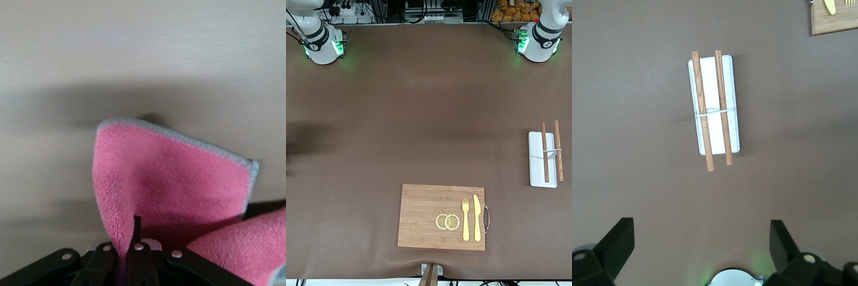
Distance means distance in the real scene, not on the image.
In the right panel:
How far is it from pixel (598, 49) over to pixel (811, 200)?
68 centimeters.

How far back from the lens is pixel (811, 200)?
63 centimeters.

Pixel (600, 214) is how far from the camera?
68 centimeters.

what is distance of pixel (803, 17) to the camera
52 centimeters.

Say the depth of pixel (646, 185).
65 centimeters.

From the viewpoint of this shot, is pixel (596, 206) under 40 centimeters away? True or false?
False.

